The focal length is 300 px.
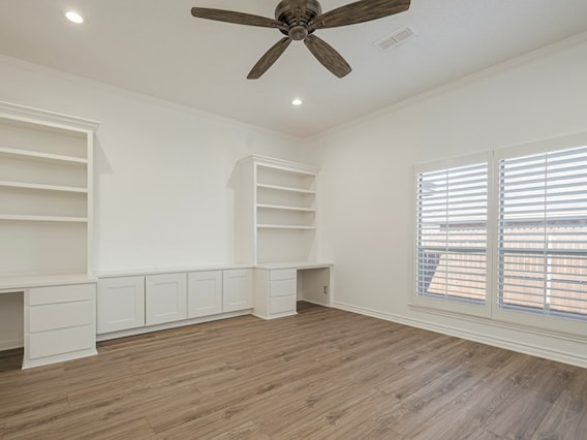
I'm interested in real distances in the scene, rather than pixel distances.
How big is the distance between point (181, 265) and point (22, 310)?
1727mm

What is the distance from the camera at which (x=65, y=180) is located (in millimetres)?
3313

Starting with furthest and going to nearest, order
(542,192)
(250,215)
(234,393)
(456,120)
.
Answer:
(250,215) > (456,120) > (542,192) > (234,393)

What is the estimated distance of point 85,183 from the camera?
3.42 m

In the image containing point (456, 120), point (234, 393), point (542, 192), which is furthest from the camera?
point (456, 120)

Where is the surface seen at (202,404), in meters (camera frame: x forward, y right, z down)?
(2.10, -0.64, 1.29)

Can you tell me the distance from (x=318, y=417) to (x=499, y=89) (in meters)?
3.63

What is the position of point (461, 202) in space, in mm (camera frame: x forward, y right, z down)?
(3598, 1929, -196)

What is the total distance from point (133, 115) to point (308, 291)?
3903 mm

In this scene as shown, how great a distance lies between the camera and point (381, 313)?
4369 millimetres

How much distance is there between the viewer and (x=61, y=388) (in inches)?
89.3

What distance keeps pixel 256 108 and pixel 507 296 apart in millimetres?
3813

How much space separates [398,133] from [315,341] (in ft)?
9.68

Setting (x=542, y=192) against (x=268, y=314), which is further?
(x=268, y=314)

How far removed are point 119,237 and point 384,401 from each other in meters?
3.38

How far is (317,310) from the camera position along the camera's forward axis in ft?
15.9

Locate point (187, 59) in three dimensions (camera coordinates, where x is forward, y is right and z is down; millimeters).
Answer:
(3105, -1102, -1662)

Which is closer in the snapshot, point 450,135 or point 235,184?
point 450,135

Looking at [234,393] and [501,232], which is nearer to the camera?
[234,393]

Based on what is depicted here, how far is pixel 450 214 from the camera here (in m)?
3.70

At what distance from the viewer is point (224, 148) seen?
4.71m

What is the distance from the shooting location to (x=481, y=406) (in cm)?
218

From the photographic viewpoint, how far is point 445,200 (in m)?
3.74
